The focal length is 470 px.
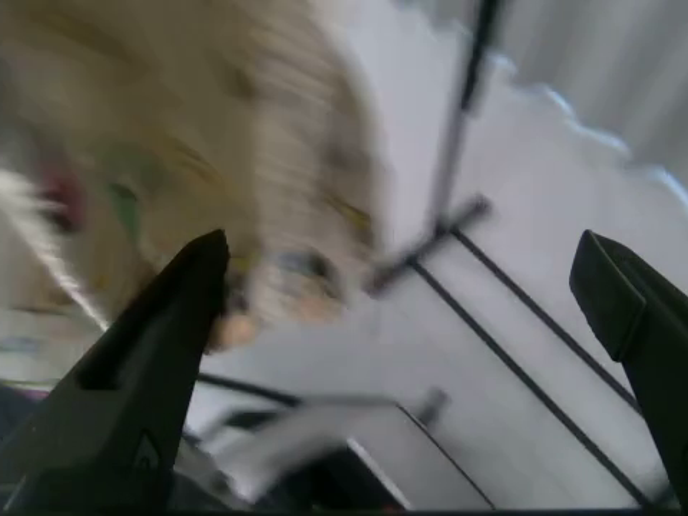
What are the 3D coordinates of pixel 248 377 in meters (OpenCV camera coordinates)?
(-0.207, 0.261, 1.022)

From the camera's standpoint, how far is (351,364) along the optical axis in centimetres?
103.0

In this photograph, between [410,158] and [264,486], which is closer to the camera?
[264,486]

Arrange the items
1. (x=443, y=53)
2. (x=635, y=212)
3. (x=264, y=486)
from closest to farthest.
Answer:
(x=264, y=486)
(x=635, y=212)
(x=443, y=53)

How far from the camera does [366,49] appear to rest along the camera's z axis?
1.516 meters

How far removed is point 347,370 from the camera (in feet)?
3.359

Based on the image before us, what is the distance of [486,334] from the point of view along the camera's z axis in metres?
1.046

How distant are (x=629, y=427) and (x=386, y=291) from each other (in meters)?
0.602

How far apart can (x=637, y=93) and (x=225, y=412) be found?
126.3 cm

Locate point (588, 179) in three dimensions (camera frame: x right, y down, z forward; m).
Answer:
(0.675, -0.216, 1.239)

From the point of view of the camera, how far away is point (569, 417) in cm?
96.3

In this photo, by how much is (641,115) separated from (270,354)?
1.114 m

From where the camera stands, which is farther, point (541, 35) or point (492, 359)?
point (541, 35)

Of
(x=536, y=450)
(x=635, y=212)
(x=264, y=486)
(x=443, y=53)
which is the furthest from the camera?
(x=443, y=53)

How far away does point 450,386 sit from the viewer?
39.51 inches

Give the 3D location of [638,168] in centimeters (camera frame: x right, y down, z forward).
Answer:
(80.5, -24.5, 121.5)

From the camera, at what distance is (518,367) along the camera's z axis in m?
1.011

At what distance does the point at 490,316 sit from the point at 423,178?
0.416m

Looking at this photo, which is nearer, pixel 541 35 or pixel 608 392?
pixel 608 392

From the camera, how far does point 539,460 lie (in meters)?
0.930

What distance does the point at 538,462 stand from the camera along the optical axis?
92.9 cm

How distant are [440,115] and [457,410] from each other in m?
0.845

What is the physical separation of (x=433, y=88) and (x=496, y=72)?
0.208 metres
